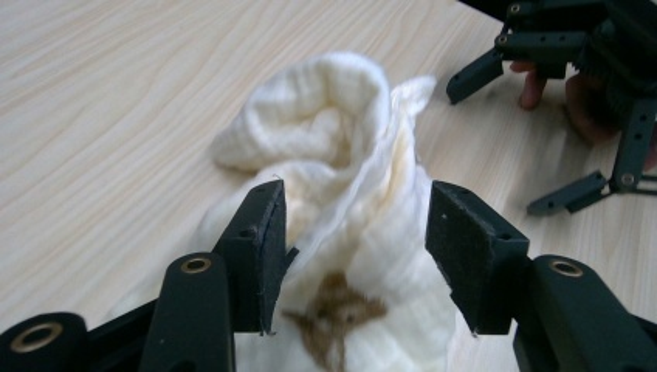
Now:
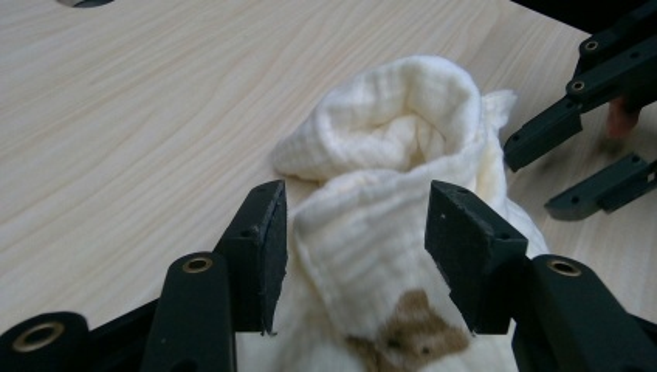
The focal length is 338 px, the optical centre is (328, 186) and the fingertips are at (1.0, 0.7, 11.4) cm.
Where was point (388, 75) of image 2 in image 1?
[304, 73]
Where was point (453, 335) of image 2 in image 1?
[373, 304]
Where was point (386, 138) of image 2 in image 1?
[312, 130]
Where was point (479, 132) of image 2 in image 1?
[389, 126]
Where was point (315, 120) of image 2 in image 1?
[244, 116]
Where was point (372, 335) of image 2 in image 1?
[303, 307]
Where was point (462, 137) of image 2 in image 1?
[374, 133]
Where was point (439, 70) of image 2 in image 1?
[349, 67]
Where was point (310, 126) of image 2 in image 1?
[241, 122]
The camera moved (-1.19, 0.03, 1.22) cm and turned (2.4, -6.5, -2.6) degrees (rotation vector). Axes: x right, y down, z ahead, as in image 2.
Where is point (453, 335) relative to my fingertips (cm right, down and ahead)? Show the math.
In image 1: (373, 304)
Lens distortion: small
Corrected for the turn = (373, 304) rotated by (-2.4, 6.5, 2.6) degrees = (408, 326)
Parallax in x = 408 - 453 = -45 px
Pixels from centre = 408 - 328 = 80 px
Depth = (focal length * move right - pixels from centre * move ahead) / parallax = (338 * (-1.19) - 80 * 1.22) / (-45) = (-402.22 - 97.6) / (-45) = -499.82 / (-45) = 11.1 cm
Right of the camera = (x - centre x) * depth / focal length = (453 - 328) * 11.1 / 338 = 4.1 cm
Down from the camera = (y - centre y) * depth / focal length = (335 - 186) * 11.1 / 338 = 4.9 cm
Offset = (right, down, depth) - fingertips = (4.1, 4.9, 11.1) - (1.0, 0.7, 11.4) = (3.1, 4.2, -0.3) cm
Is that point where the fingertips would close? no
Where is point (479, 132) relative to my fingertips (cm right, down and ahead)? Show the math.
In image 1: (389, 126)
Lens distortion: small
Corrected for the turn = (389, 126) rotated by (-2.4, 6.5, 2.6) degrees = (431, 143)
Parallax in x = 431 - 479 = -48 px
Pixels from centre = 431 - 328 = 103 px
Depth = (focal length * move right - pixels from centre * move ahead) / parallax = (338 * (-1.19) - 103 * 1.22) / (-48) = (-402.22 - 125.66) / (-48) = -527.88 / (-48) = 11.0 cm
Right of the camera = (x - centre x) * depth / focal length = (479 - 328) * 11.0 / 338 = 4.9 cm
Down from the camera = (y - centre y) * depth / focal length = (132 - 186) * 11.0 / 338 = -1.8 cm
Offset = (right, down, depth) - fingertips = (4.9, -1.8, 11.0) - (1.0, 0.7, 11.4) = (3.9, -2.5, -0.4) cm
Is that point where the fingertips would close? no
